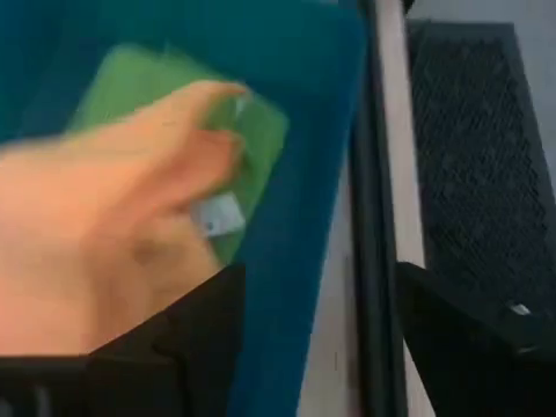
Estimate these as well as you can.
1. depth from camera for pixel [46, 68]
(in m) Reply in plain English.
Close to 0.232 meters.
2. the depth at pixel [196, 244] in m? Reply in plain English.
That's 0.173 meters.
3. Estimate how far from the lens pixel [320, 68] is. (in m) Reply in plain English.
It's roughly 0.228 meters from the lens.
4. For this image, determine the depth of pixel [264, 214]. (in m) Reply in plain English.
Estimated at 0.224 meters.
